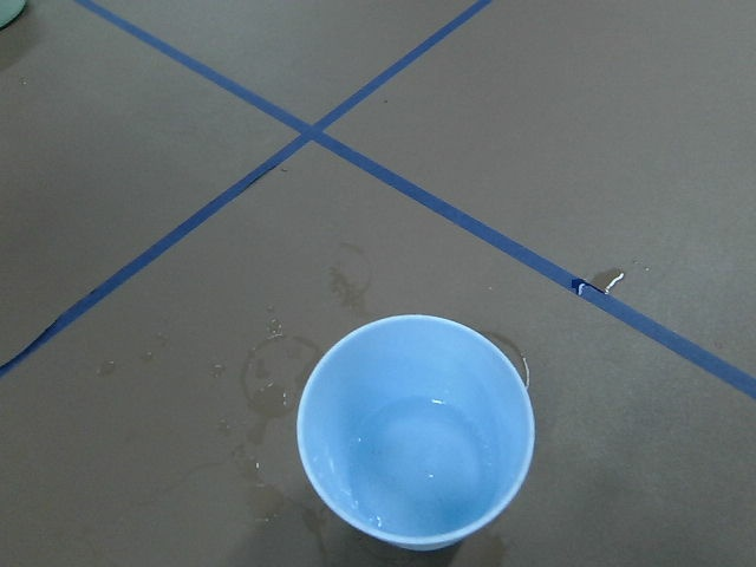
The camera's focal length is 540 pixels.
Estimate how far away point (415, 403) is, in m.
0.247
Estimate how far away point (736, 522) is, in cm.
22.6
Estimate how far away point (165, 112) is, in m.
0.412
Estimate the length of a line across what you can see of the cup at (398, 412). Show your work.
Actual size ≈ 7.8 cm
Opposite edges: (333, 347), (499, 513)
Apparent size = √((499 − 333)² + (513 − 347)²) = 235 px
